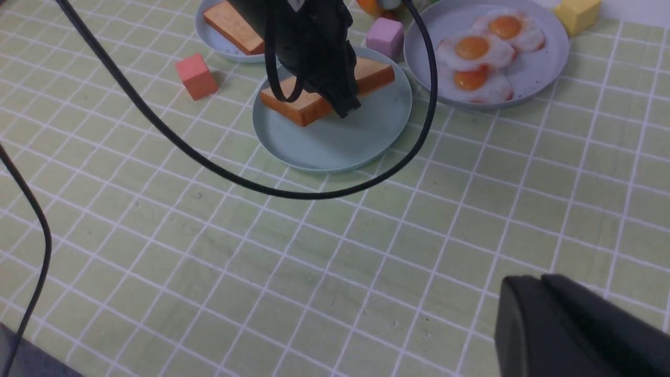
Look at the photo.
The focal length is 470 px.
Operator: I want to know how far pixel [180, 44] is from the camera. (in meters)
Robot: 0.673
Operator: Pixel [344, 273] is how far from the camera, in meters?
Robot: 0.463
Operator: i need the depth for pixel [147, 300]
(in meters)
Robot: 0.479
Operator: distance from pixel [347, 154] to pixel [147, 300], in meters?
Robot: 0.257
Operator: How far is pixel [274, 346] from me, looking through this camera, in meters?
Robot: 0.436
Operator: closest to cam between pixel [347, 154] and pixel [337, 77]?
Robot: pixel [337, 77]
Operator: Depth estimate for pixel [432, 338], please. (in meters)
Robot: 0.420
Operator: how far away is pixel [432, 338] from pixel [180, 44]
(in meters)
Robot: 0.524
